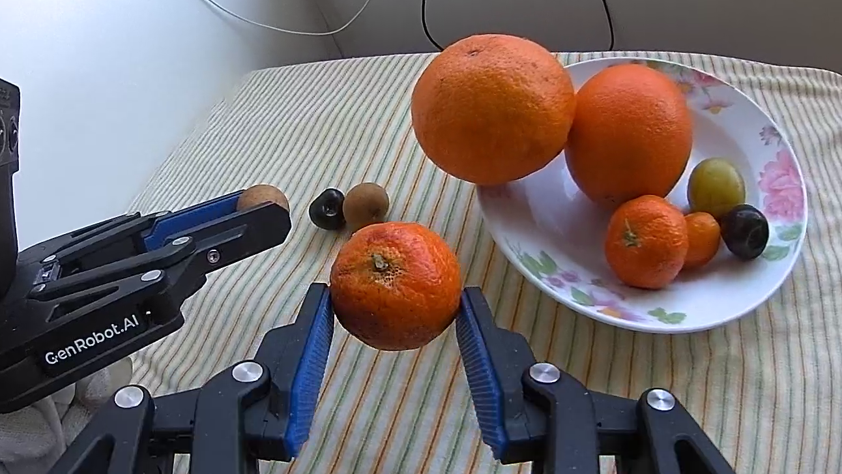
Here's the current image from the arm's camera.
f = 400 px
Prompt: If a robot sorting these two by position mixed up its rule and ordered them right-to-left instead of left-to-right, which comes first, the green plum @ (715, 188) or the dark plum @ (327, 209)?
Response: The green plum

Prompt: Which side of the frame, left or right, would you cut away to lose the green plum @ (715, 188) while keeping the dark plum @ (327, 209)?
Response: Right

Prompt: Suppose the picture is drawn on a screen starting at its bottom row. Which shows up first, the mandarin @ (396, 285) or the green plum @ (715, 188)?
Response: The mandarin

Prompt: If this photo were converted to a disparity image with closer points shown lighter, which would be darker, the mandarin @ (396, 285) or the dark plum @ (327, 209)?
Response: The dark plum

Prompt: If the camera fired its flash, would the dark plum @ (327, 209) catch more of that light than the mandarin @ (396, 285)?
Response: No

